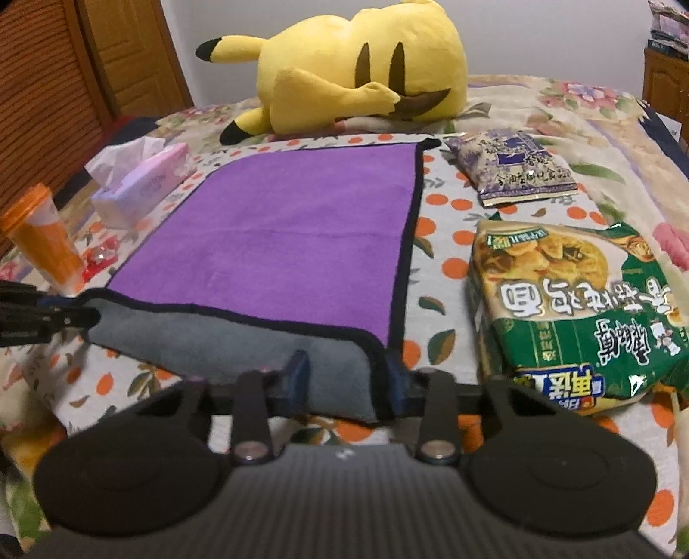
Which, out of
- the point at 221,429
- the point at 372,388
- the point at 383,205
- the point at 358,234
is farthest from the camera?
the point at 383,205

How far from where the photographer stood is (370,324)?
0.632 feet

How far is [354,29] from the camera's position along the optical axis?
0.419 m

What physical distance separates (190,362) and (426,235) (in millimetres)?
197

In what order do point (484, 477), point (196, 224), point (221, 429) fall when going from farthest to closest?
point (196, 224), point (221, 429), point (484, 477)

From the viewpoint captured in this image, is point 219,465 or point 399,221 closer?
point 219,465

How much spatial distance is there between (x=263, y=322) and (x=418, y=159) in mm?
256

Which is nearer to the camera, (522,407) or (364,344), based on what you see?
(522,407)

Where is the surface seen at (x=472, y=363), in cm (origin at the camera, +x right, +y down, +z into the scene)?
(7.1, 4.6, 16.5)

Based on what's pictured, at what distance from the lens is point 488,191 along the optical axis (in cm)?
26.2

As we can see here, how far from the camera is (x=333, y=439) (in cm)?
14.8

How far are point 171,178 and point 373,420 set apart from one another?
447mm

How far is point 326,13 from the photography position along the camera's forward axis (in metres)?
1.134

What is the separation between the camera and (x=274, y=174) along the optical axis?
0.366 metres

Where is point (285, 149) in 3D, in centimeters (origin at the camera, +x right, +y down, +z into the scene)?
(-9.0, -19.6, 44.1)

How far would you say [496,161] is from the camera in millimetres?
269

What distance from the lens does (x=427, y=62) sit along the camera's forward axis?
0.388 meters

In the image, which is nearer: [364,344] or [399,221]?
[364,344]

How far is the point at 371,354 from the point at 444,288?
0.088 meters

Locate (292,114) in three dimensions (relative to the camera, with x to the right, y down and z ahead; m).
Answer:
(-0.085, -0.268, 0.455)

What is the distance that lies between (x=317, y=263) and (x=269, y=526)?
0.691 ft

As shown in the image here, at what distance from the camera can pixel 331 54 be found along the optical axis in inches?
16.84

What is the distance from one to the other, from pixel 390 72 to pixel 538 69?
1.258 meters
